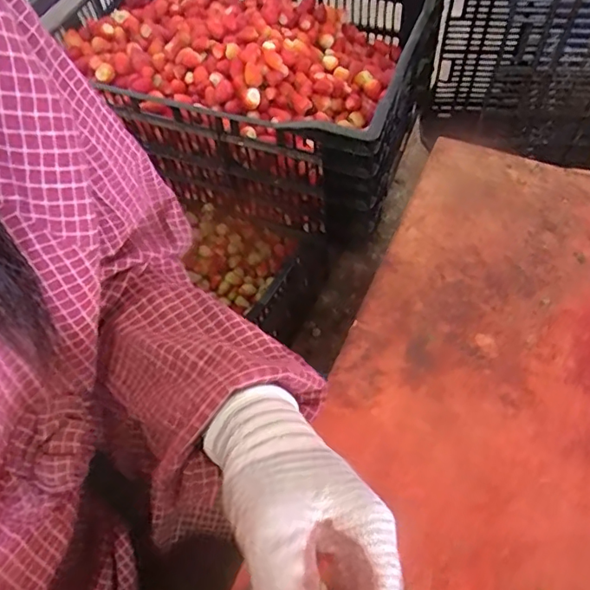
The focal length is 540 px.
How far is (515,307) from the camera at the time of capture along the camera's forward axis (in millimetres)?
427

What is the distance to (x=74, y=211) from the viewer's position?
257 mm

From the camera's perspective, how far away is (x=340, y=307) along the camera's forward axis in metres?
1.004

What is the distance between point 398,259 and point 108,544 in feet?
1.068

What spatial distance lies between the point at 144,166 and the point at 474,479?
0.296 m

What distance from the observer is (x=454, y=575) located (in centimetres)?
32.9

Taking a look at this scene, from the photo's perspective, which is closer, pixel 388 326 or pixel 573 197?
pixel 388 326

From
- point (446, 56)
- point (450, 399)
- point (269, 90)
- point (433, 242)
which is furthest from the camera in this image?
point (446, 56)

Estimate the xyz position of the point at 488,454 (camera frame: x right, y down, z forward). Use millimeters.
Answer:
(132, 108, 365)

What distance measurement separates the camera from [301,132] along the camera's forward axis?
60.9 centimetres

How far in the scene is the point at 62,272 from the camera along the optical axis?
0.894 ft

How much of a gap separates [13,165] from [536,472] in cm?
34.9

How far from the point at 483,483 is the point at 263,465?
0.188 m

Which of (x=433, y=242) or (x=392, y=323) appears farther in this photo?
(x=433, y=242)

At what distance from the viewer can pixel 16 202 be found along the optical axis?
248mm

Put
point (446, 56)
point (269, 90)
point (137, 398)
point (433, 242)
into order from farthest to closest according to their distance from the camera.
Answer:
point (446, 56)
point (269, 90)
point (433, 242)
point (137, 398)

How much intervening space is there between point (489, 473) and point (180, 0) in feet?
2.969

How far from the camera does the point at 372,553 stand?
21.5 centimetres

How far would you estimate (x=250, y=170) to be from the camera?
0.725 meters

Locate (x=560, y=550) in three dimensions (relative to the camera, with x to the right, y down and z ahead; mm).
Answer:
(163, 156, 328)

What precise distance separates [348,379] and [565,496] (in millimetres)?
161

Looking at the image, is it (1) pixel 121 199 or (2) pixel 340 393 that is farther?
(2) pixel 340 393

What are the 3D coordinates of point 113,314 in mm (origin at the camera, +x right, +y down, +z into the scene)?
(-109, 11, 332)
